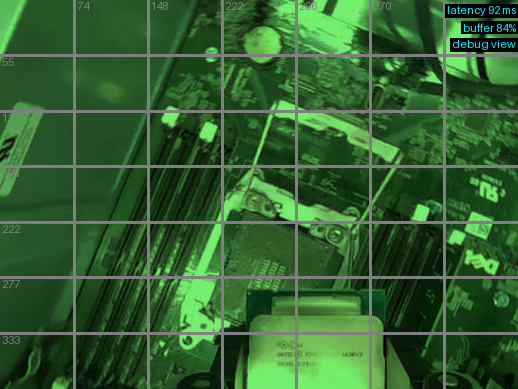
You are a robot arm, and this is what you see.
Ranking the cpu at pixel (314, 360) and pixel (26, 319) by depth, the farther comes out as pixel (26, 319).
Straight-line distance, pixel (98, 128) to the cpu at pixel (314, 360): 5.1 inches.
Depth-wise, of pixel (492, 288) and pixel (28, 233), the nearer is pixel (28, 233).
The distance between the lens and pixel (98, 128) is 8.0 inches.
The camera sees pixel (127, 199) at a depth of 10.1 inches.
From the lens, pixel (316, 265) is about 9.9 inches away.
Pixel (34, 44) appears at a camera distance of 5.3 inches.
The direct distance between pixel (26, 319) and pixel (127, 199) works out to 2.9 inches.
